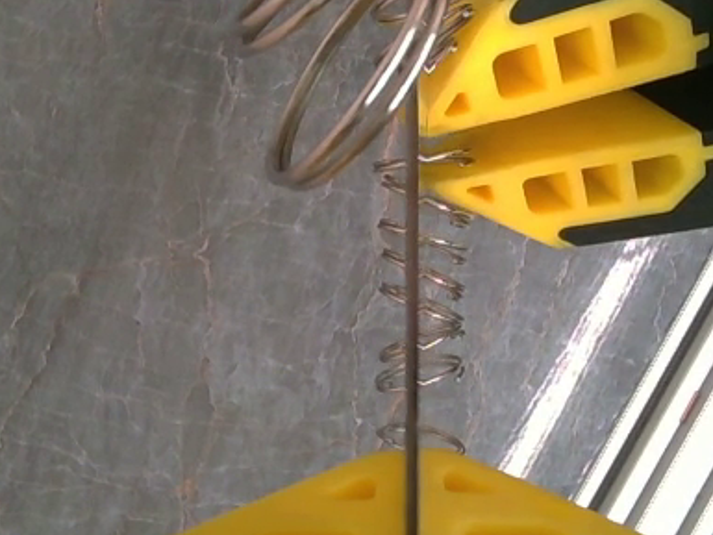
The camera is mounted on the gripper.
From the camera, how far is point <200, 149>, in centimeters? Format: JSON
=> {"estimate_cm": 38.6}
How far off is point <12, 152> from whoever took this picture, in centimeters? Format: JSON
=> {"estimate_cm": 38.6}
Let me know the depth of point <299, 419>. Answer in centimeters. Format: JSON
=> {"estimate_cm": 39.9}
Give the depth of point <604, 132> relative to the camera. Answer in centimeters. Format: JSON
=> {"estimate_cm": 15.7}
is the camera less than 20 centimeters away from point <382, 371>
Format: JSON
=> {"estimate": false}
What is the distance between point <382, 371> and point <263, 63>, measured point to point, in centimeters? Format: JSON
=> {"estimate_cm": 17.5}
